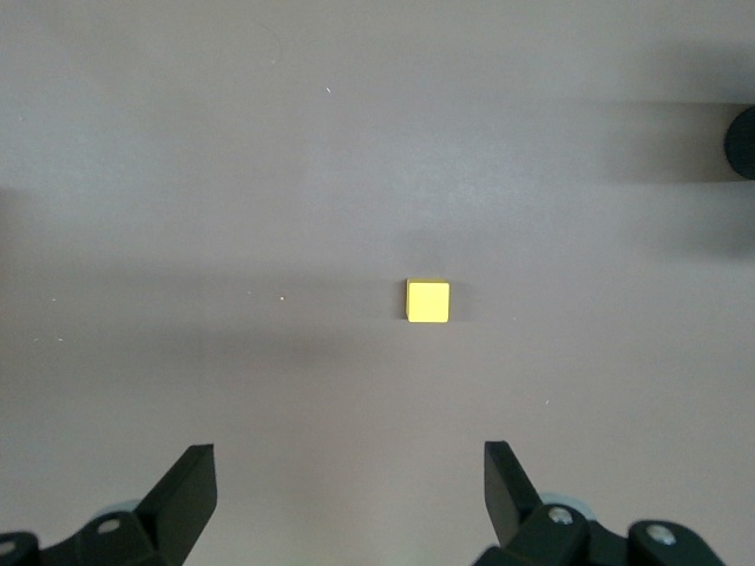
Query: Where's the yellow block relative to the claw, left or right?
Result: right
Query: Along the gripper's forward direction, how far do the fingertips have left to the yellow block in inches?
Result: 15.8
